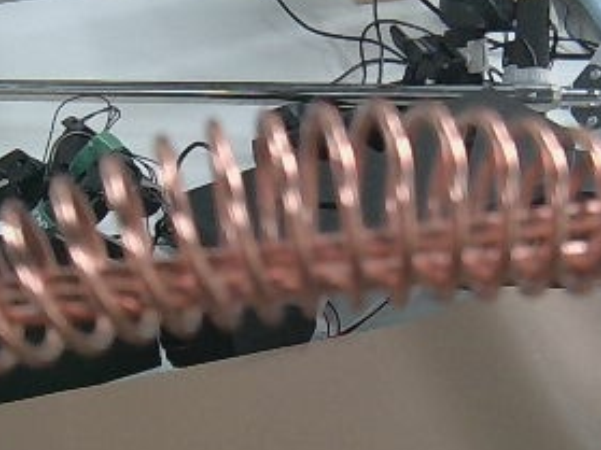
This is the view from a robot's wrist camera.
* **the point at (220,63) z distance from camera:** 99 centimetres.
* **the point at (440,41) camera depth:** 85 centimetres.
* **depth to the point at (586,78):** 80 centimetres.
* **the point at (283,171) vs the point at (313,371) nearer camera:** The point at (283,171).
* **the point at (46,102) camera range:** 93 centimetres.
* **sensor-to-point at (233,250) distance:** 10 centimetres.
* **the point at (283,171) / the point at (313,371) distance:** 42 centimetres.
